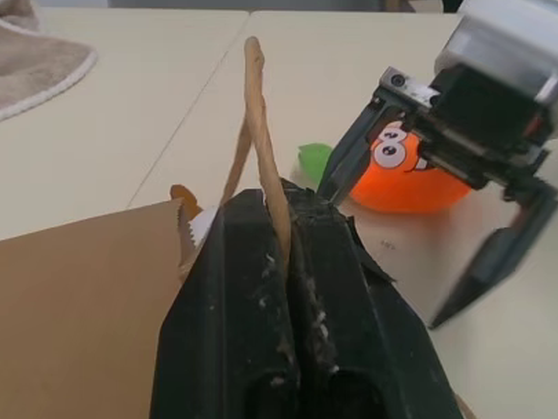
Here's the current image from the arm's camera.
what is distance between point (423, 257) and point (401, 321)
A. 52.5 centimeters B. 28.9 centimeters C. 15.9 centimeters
B
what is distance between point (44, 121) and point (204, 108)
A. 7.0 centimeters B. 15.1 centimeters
B
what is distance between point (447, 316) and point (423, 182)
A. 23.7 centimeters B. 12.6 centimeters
B
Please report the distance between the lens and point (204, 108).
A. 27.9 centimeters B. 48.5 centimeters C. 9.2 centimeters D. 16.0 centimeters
B
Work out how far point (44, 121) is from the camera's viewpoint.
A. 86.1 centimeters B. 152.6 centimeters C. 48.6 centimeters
C
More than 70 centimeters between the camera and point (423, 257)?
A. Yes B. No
B
